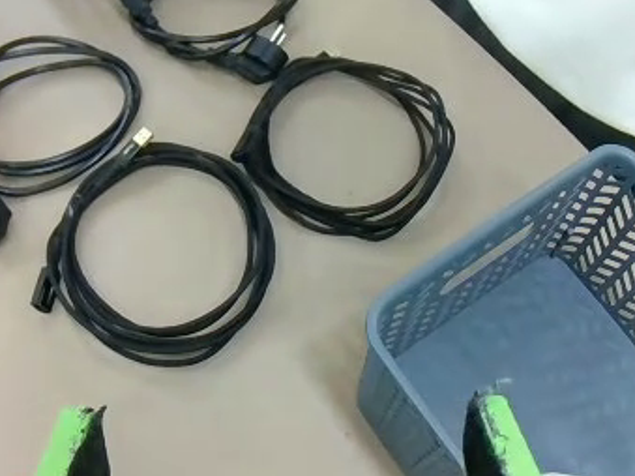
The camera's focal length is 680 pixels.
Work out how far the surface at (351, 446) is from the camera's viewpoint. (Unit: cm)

43.2

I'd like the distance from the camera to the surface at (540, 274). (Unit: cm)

50.0

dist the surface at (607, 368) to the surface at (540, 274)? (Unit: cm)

8.8

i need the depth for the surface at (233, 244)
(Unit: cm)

49.5

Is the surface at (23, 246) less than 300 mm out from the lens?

no

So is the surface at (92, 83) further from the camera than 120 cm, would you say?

no

